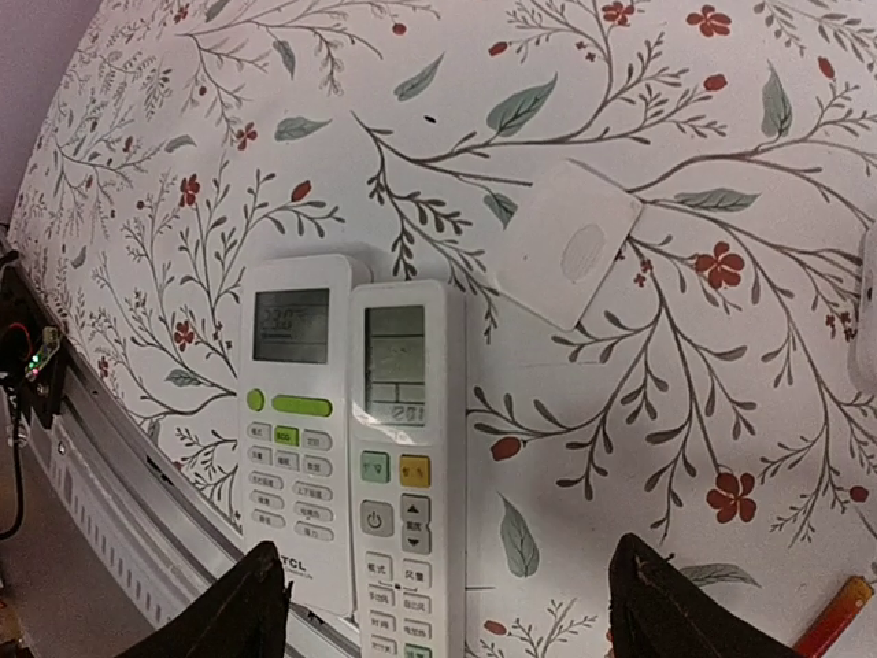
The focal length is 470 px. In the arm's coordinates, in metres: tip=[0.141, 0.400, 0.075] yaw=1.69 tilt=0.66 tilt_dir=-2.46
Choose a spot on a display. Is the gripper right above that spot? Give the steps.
Display: pixel (393, 329)
Going straight down, the gripper lands at: (514, 500)
Gap right in the image: about -0.032 m
Gap up in the image: about 0.057 m
Image right, in the arm's axes = (cos(yaw), sin(yaw)) = (cos(1.69), sin(1.69)) = (-0.119, 0.993)
Image up, in the arm's axes = (-sin(yaw), cos(yaw)) = (-0.993, -0.119)
Move = gap right * image right + gap up * image up = -0.032 * (-0.119, 0.993) + 0.057 * (-0.993, -0.119) = (-0.053, -0.039) m
Goal = tip + move = (0.141, 0.400) + (-0.053, -0.039) = (0.088, 0.361) m
Length of the move = sqrt((-0.053)^2 + (-0.039)^2) = 0.066 m
Lined up (within 0.02 m)? 0.066 >= 0.02, so no
